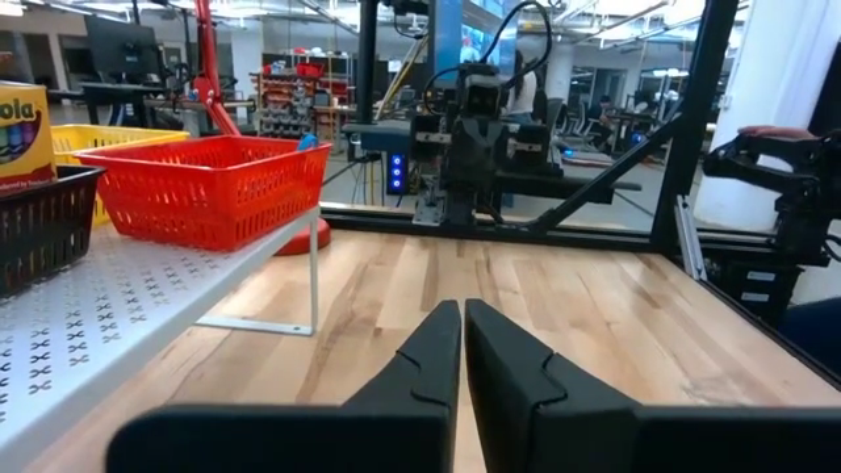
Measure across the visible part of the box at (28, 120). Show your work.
Actual size ≈ 4.9 cm
Endpoints: (28, 84), (28, 187)
Size in the image = 187 - 84 = 103 px
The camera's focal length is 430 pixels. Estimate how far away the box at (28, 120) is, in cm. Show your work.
Distance = focal length · actual size / size in the image = 430 · 4.9 / 103 = 20.5 cm
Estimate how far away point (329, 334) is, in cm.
44.3
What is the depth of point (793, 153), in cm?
68.7
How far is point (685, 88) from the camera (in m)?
0.656
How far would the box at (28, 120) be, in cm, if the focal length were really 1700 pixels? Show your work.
Distance = focal length · actual size / size in the image = 1700 · 4.9 / 103 = 80.9 cm
